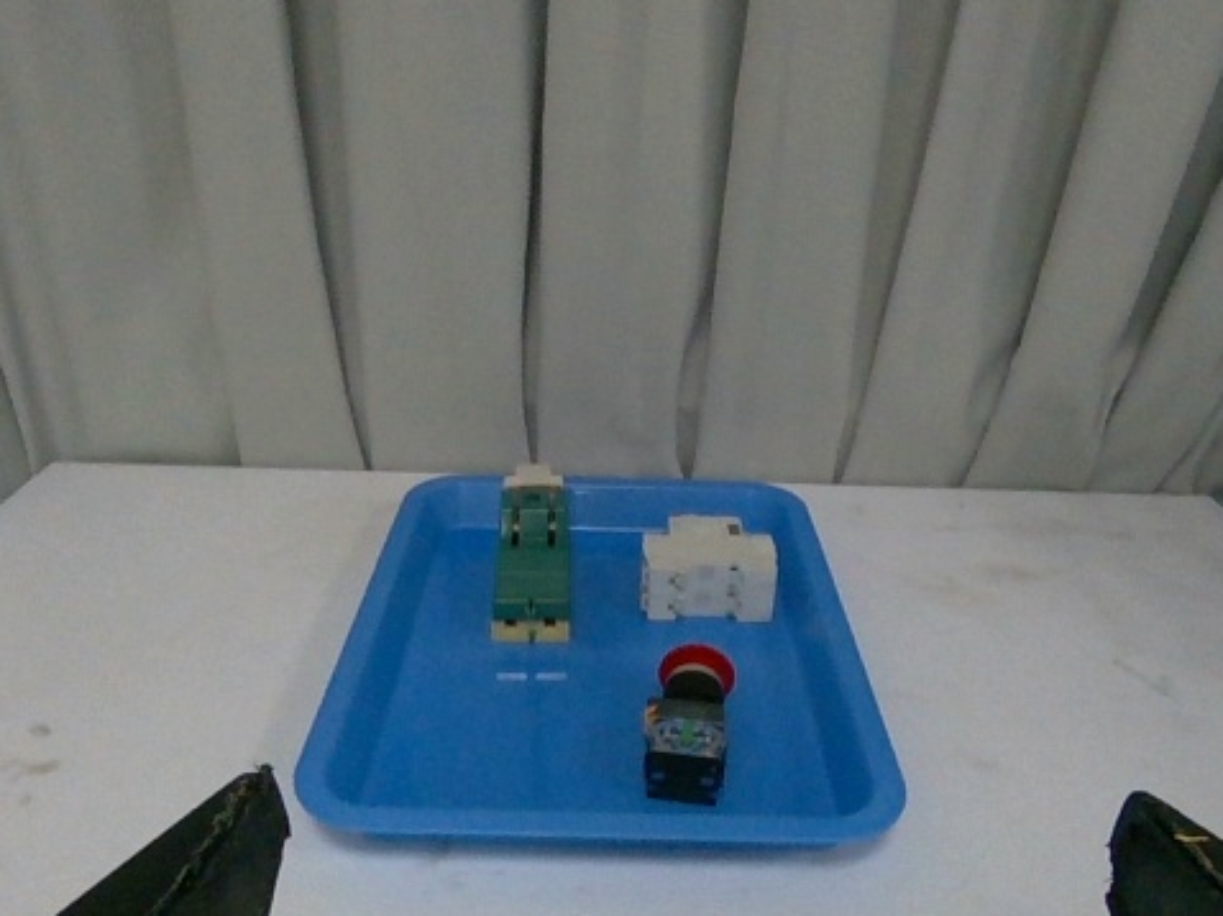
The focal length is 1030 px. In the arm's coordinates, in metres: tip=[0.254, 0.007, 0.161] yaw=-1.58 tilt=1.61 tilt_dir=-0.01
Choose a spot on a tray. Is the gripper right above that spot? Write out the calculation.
Tray: at (426, 758)
Spot straight below the gripper: below the image
Error right in the image ≈ -0.083 m
Error up in the image ≈ 0.316 m
Image right, in the arm's axes = (cos(yaw), sin(yaw)) = (cos(-1.58), sin(-1.58)) = (-0.009, -1.000)
Image up, in the arm's axes = (-sin(yaw), cos(yaw)) = (1.000, -0.009)
Move = error right × image right + error up × image up = -0.083 × (-0.009, -1.000) + 0.316 × (1.000, -0.009) = (0.317, 0.080) m
Goal = tip + move = (0.254, 0.007) + (0.317, 0.080) = (0.571, 0.087) m
Length of the move = √(0.317² + 0.080²) = 0.327 m
Lined up (within 0.02 m)? 0.327 ≥ 0.02, so no
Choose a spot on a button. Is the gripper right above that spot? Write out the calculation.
Button: at (692, 730)
Spot straight below the gripper: below the image
Error right in the image ≈ 0.042 m
Error up in the image ≈ 0.296 m
Image right, in the arm's axes = (cos(yaw), sin(yaw)) = (cos(-1.58), sin(-1.58)) = (-0.009, -1.000)
Image up, in the arm's axes = (-sin(yaw), cos(yaw)) = (1.000, -0.009)
Move = error right × image right + error up × image up = 0.042 × (-0.009, -1.000) + 0.296 × (1.000, -0.009) = (0.296, -0.045) m
Goal = tip + move = (0.254, 0.007) + (0.296, -0.045) = (0.550, -0.038) m
Length of the move = √(0.296² + (-0.045)²) = 0.299 m
Lined up (within 0.02 m)? 0.299 ≥ 0.02, so no
